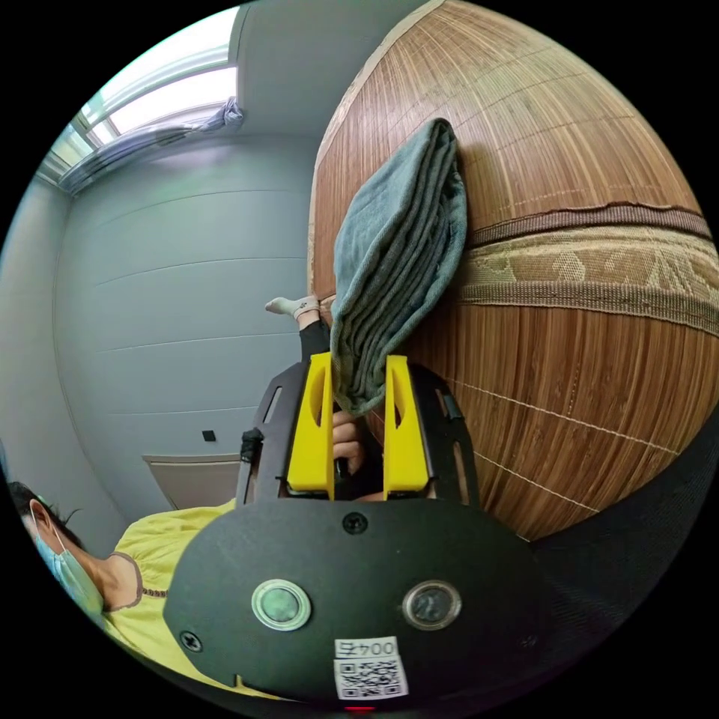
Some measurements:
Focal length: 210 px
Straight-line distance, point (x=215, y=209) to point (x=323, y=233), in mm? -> 1166
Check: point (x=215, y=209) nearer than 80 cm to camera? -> No.
